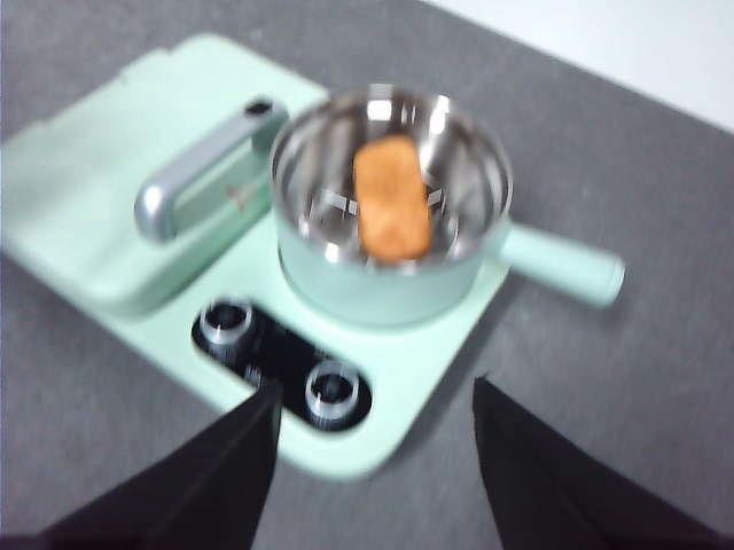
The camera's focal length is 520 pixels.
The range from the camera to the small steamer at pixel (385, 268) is 29.1 centimetres.
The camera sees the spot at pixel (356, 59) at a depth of 61.9 centimetres.
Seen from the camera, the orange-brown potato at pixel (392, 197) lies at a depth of 32.4 centimetres.
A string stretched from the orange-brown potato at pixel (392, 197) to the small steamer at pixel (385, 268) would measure 5.6 centimetres.
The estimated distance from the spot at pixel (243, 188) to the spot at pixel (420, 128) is 13.5 centimetres.
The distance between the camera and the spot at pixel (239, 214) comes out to 38.1 centimetres.
